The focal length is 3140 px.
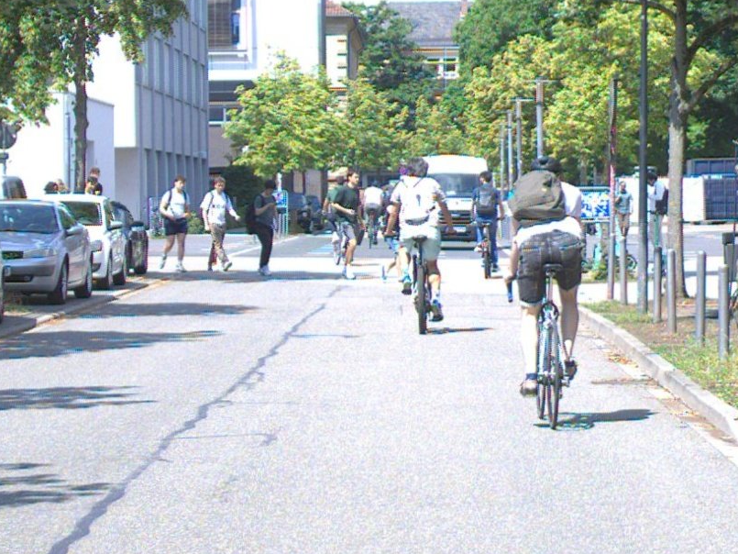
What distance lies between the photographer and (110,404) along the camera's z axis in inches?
876

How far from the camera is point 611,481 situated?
15969 millimetres

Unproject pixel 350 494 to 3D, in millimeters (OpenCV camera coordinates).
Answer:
(-89, 1059, 15412)

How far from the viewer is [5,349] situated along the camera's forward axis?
31.0 meters

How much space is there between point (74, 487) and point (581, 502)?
8.67ft

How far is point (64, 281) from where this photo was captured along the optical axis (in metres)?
41.4

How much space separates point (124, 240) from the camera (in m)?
47.8

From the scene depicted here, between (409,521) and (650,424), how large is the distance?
19.8 ft

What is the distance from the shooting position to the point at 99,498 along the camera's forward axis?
15279mm

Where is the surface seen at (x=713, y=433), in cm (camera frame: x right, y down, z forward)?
(210, 95, 1913)

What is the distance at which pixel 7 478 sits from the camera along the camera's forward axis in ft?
54.4

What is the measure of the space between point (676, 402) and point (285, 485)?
670 centimetres

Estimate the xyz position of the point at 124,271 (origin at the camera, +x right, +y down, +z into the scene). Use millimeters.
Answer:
(-3701, -77, 47559)

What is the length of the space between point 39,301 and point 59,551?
26.4 m

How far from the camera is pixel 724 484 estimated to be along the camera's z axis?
623 inches

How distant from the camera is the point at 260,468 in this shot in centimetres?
1702
